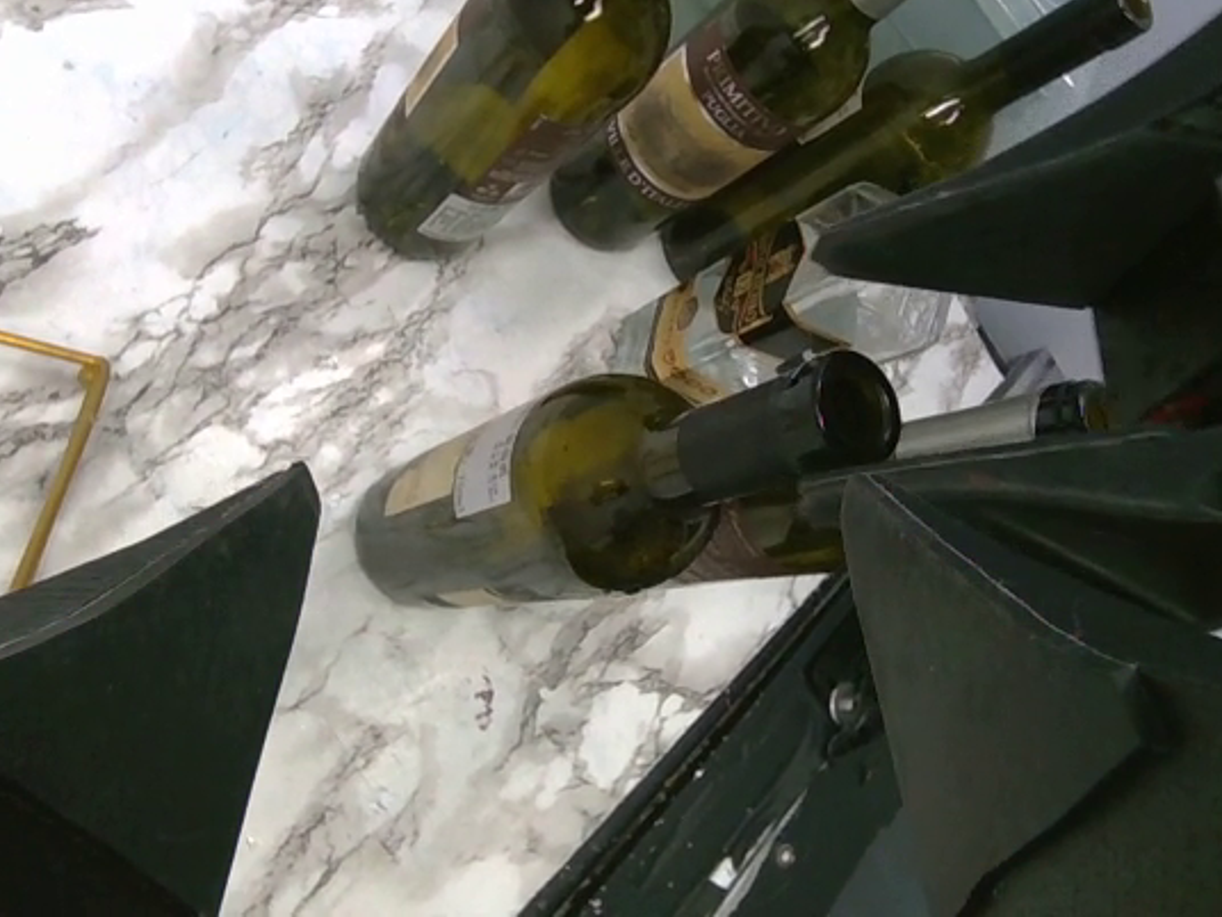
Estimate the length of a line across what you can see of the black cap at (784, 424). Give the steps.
Actual size ~ 5.9 cm
Endpoints: (677, 454), (895, 395)
Apparent size = sqrt((895 - 677)**2 + (454 - 395)**2) = 226 px
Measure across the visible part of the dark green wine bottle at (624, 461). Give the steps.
Actual size ~ 6.8 cm
Endpoints: (616, 376), (638, 590)
Apparent size = sqrt((638 - 616)**2 + (590 - 376)**2) = 215 px
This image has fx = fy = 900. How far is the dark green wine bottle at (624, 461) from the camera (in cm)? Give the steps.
Distance = focal length * actual size / apparent size = 900 * 6.8 / 215 = 28.5 cm
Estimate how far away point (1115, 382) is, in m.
0.22
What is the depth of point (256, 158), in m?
0.45
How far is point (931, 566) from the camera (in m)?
0.11
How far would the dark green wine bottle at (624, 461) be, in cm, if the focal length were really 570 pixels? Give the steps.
Distance = focal length * actual size / apparent size = 570 * 6.8 / 215 = 18.0 cm
